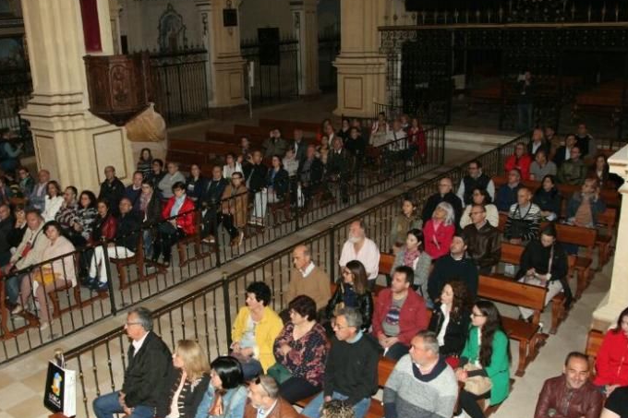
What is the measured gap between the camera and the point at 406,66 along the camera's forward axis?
18065 millimetres

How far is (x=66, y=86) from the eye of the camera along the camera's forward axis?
10.9 metres

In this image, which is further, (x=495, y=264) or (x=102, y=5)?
(x=102, y=5)

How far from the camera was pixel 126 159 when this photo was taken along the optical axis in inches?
473

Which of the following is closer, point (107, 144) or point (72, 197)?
point (72, 197)

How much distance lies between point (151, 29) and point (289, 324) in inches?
793

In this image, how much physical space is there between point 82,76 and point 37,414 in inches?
264

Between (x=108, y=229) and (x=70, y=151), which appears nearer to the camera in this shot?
(x=108, y=229)

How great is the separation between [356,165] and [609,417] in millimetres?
8019

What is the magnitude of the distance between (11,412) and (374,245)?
4.27 meters

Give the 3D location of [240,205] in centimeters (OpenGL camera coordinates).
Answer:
(-116, 6, -1014)

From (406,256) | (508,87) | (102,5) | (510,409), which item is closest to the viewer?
(510,409)

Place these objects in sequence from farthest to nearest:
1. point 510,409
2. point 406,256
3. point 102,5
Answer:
point 102,5, point 406,256, point 510,409

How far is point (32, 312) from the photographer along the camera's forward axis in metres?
7.92

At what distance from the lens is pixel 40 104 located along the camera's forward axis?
36.3 feet

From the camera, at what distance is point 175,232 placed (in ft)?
30.7

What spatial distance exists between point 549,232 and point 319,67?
2015cm

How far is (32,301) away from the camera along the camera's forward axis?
25.8ft

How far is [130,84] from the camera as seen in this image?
10259mm

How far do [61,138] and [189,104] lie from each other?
10.6 m

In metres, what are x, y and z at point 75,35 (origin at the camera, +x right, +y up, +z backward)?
(-4.07, 2.96, -10.83)

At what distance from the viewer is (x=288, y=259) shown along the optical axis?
968cm

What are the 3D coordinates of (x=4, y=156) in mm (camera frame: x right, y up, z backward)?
(-7200, 1228, -14594)
